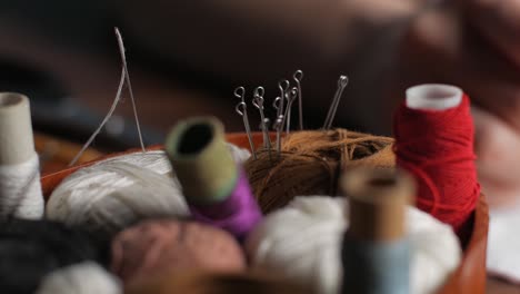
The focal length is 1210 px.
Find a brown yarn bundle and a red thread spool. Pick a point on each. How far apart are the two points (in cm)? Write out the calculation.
Brown yarn bundle: at (313, 164), depth: about 41.0 cm
Red thread spool: at (439, 152), depth: about 37.7 cm
Offset across the image: about 3.8 cm
Depth offset = 41.0 - 37.7 = 3.3 cm
Total distance = sqrt(offset across the image^2 + depth offset^2) = sqrt(3.8^2 + 3.3^2) = 5.0 cm
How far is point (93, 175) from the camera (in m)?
0.395
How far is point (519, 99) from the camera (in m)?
0.536
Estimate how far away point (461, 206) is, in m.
0.389
